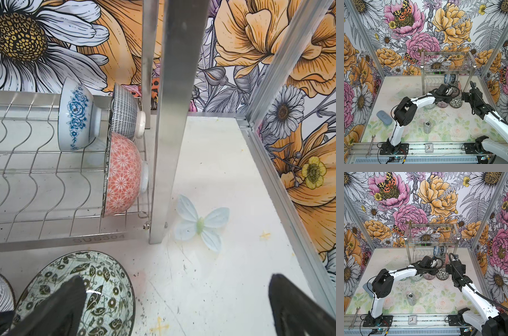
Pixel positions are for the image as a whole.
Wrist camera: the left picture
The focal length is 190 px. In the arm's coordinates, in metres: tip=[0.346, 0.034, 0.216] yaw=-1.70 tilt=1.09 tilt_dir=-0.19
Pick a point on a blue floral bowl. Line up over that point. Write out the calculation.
Blue floral bowl: at (76, 116)
Where the gripper would land: (156, 308)
Error right in the image ≈ -0.140 m
Error up in the image ≈ 0.225 m
Image right, in the arm's axes = (cos(yaw), sin(yaw)) = (cos(-1.70), sin(-1.70)) = (-0.129, -0.992)
Image up, in the arm's axes = (-sin(yaw), cos(yaw)) = (0.992, -0.129)
Move = error right × image right + error up × image up = -0.140 × (-0.129, -0.992) + 0.225 × (0.992, -0.129) = (0.241, 0.110) m
New position = tip + move = (0.346, 0.034) + (0.241, 0.110) = (0.587, 0.144) m
Length of the move = √(0.241² + 0.110²) = 0.265 m
Lined up to begin with (within 0.02 m)? 0.265 ≥ 0.02, so no
